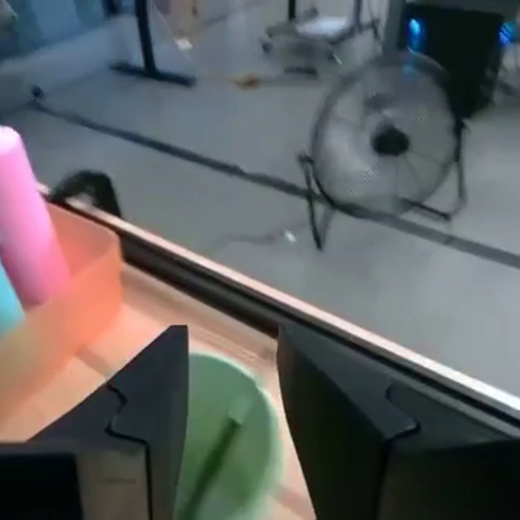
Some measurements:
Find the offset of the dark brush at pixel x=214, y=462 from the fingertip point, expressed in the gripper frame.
0.1cm left, 11.7cm down and 8.3cm forward to reach the dark brush at pixel x=214, y=462.
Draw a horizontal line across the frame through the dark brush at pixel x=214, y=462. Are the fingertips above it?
Yes.
